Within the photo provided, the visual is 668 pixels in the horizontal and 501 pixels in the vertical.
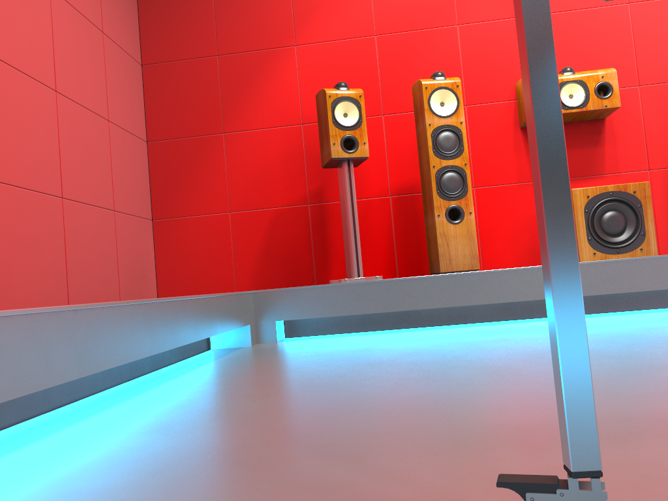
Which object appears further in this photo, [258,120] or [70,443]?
[258,120]

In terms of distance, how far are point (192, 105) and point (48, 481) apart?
3.12 meters

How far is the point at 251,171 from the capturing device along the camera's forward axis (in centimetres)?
359

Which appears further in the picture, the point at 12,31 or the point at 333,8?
the point at 333,8

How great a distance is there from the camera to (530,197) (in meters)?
3.42

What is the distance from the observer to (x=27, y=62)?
2475 millimetres

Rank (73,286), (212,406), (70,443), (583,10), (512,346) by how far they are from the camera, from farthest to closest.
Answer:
(583,10) → (73,286) → (512,346) → (212,406) → (70,443)

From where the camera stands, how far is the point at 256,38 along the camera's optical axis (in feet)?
11.9

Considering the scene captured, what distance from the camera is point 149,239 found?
3.57 meters

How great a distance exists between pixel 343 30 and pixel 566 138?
150 cm

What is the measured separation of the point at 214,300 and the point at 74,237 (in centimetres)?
99

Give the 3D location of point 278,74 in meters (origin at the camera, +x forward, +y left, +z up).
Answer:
(3.61, 0.34, 1.10)

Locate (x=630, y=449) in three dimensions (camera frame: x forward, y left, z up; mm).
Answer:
(757, -388, -260)

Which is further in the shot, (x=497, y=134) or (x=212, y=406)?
(x=497, y=134)

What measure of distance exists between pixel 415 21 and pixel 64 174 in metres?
2.21

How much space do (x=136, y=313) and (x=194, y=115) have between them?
7.92ft

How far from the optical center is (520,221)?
342 centimetres

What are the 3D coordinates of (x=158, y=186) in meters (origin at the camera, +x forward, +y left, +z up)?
(3.65, 1.10, 0.40)

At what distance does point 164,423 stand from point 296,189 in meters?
2.50

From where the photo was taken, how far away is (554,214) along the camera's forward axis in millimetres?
492

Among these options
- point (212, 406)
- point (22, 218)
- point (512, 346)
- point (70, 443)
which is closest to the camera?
point (70, 443)

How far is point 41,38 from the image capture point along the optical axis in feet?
8.53

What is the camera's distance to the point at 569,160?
3.41 meters
